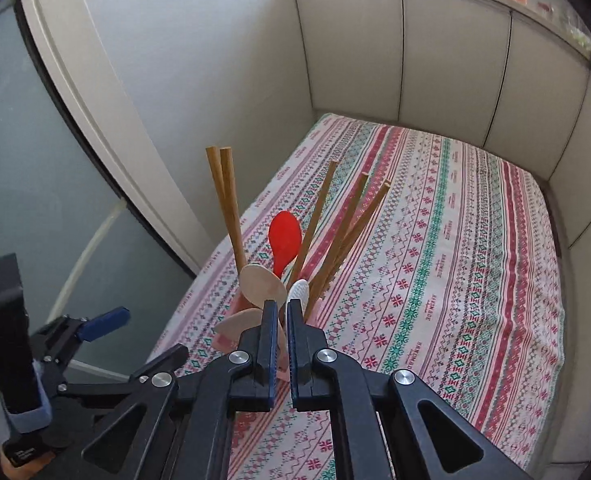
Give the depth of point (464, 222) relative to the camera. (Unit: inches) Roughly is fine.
About 14 in
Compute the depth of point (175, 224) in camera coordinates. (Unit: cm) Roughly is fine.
About 40 cm
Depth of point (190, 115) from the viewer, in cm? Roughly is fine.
About 49 cm
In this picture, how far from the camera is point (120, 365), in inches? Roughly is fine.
About 14 in
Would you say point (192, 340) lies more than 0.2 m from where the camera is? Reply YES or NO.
YES
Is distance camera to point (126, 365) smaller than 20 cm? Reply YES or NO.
NO
